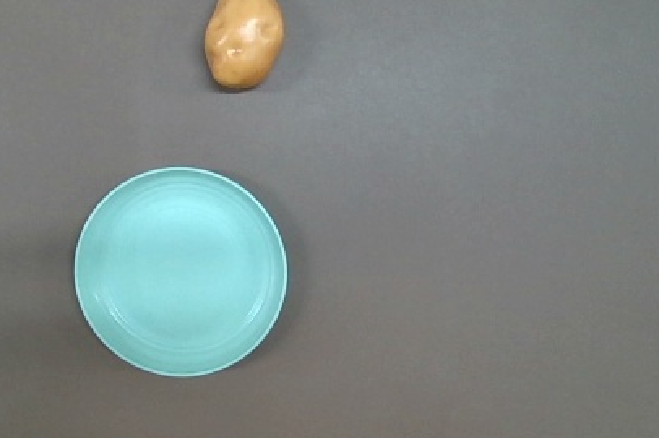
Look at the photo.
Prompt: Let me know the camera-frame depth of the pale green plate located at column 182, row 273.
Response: The pale green plate located at column 182, row 273 sits about 59.4 centimetres away.

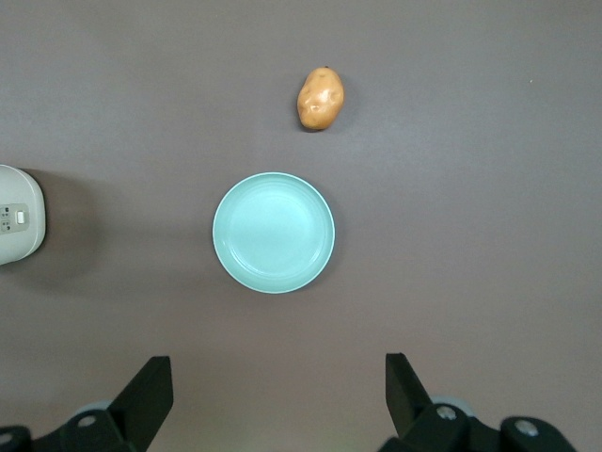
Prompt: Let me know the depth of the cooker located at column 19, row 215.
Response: The cooker located at column 19, row 215 sits about 54.6 centimetres away.

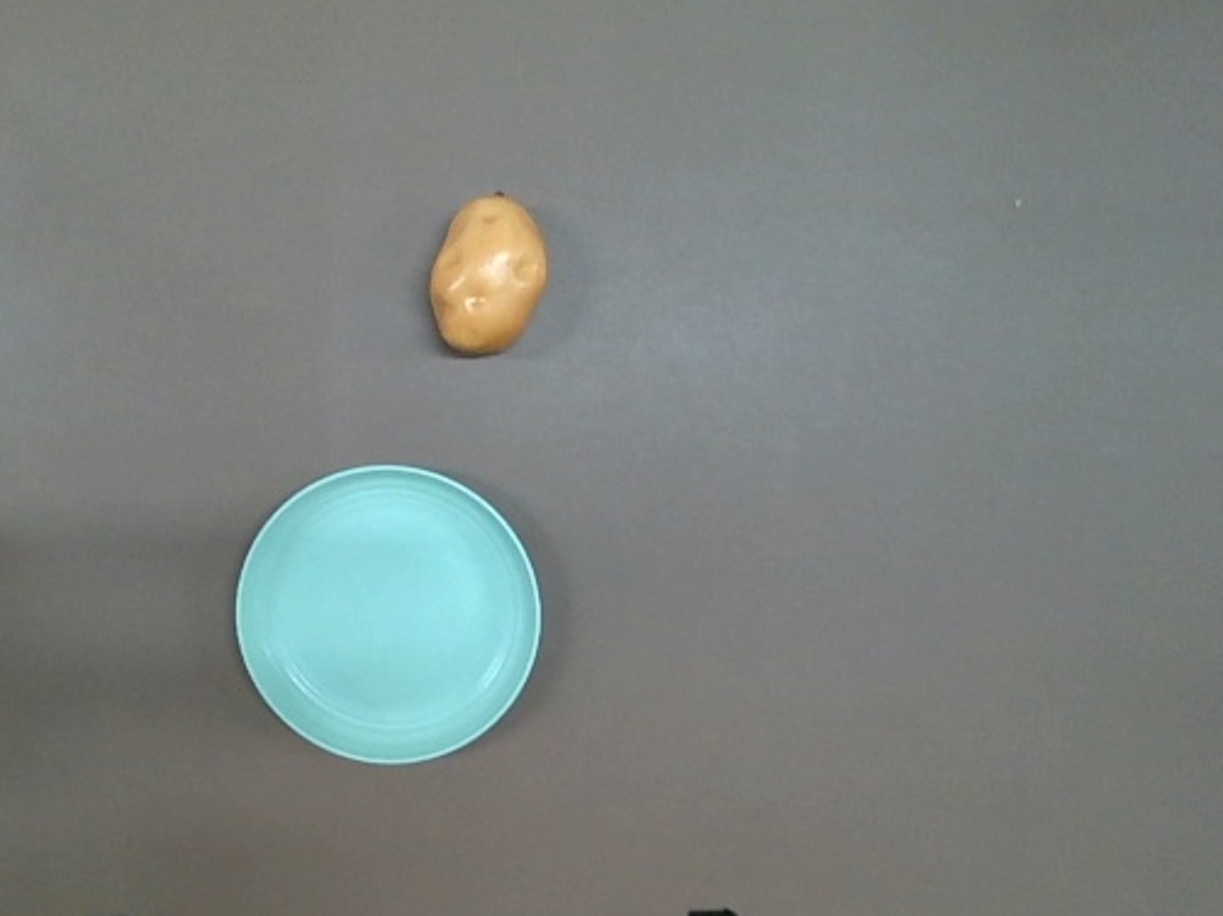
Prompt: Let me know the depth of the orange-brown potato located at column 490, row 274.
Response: The orange-brown potato located at column 490, row 274 sits about 54.2 centimetres away.

